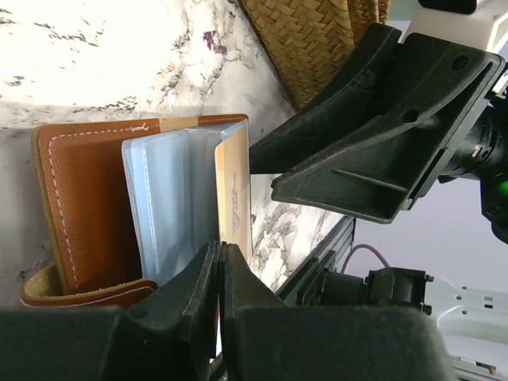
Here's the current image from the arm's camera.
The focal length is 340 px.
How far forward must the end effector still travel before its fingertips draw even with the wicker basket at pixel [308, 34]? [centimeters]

approximately 13.5 centimeters

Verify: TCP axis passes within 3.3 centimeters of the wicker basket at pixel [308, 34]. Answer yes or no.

no

